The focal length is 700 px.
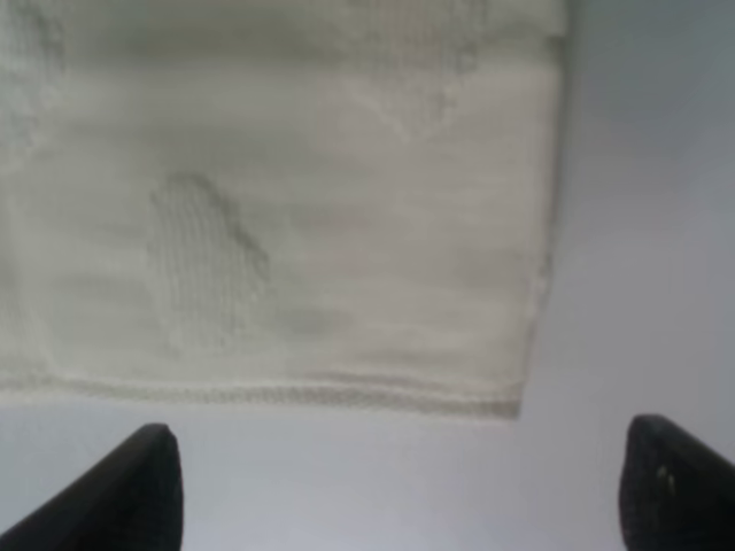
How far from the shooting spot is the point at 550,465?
0.184 meters

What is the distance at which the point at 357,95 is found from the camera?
0.159 meters

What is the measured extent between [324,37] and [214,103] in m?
0.029

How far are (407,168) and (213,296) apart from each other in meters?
0.057

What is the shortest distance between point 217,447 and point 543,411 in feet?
0.281

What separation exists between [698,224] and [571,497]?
78 millimetres

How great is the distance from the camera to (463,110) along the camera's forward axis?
0.523 feet

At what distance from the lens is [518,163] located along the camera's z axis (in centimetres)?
16.3

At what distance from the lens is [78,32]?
15.7 cm

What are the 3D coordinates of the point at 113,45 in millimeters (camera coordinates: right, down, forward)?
(-57, -51, 158)

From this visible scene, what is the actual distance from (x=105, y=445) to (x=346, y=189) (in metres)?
0.094

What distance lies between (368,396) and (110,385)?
2.56 inches

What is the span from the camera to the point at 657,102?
15.6 cm

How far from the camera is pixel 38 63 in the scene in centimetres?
16.0

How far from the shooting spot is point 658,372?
17.4cm

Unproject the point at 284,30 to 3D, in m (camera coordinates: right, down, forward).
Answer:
(-0.018, -0.054, 0.155)

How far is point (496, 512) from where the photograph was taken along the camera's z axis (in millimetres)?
189

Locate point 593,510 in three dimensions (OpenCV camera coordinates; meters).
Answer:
(0.061, 0.063, 0.189)
